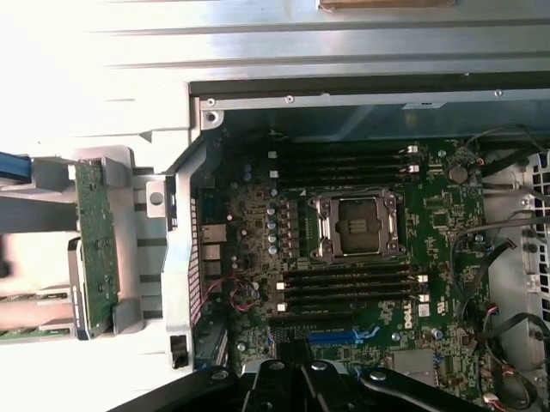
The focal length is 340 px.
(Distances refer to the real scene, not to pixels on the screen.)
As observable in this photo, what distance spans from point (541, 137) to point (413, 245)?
0.175 m

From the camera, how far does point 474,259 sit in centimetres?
36.6

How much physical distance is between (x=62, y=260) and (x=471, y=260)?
17.52 inches

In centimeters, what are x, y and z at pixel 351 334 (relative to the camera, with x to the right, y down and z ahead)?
(8.1, 13.1, 35.4)

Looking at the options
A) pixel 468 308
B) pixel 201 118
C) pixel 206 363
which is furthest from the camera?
pixel 468 308

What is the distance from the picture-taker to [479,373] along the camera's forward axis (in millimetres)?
363

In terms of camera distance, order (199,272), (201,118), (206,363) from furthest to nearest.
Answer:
(199,272)
(206,363)
(201,118)

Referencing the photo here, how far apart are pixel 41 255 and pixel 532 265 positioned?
21.49 inches

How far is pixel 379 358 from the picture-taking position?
0.361m

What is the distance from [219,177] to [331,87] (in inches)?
7.06

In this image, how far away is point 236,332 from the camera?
357 millimetres

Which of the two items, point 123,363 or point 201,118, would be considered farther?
point 123,363

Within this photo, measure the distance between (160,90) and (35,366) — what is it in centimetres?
34.8

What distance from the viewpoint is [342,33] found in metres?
0.392

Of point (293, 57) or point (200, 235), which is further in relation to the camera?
point (293, 57)

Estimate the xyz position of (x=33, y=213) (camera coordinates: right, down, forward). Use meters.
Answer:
(-0.214, 0.003, 0.299)

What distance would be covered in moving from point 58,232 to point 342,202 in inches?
12.20

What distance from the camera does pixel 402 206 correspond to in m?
0.367

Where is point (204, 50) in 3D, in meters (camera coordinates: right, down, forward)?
(-0.081, -0.184, 0.387)

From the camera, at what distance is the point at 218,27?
0.389m

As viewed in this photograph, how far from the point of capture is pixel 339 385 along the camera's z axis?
0.094 meters

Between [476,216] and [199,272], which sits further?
[476,216]

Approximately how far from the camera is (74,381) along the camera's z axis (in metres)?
0.367
